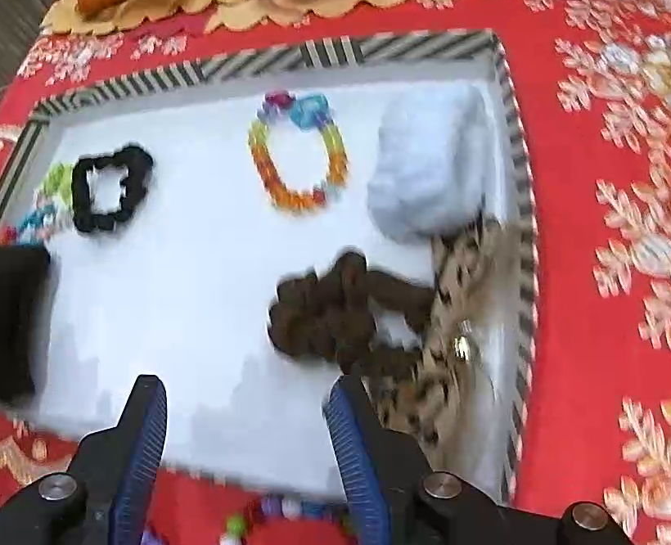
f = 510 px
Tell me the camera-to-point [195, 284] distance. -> Roughly 25.9 cm
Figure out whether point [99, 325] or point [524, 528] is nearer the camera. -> Point [524, 528]
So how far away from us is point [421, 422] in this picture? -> Roughly 17.1 cm
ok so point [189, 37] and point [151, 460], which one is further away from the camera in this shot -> Point [189, 37]
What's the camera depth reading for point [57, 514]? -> Roughly 6.4 cm
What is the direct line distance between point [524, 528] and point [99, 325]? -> Roughly 25.1 cm
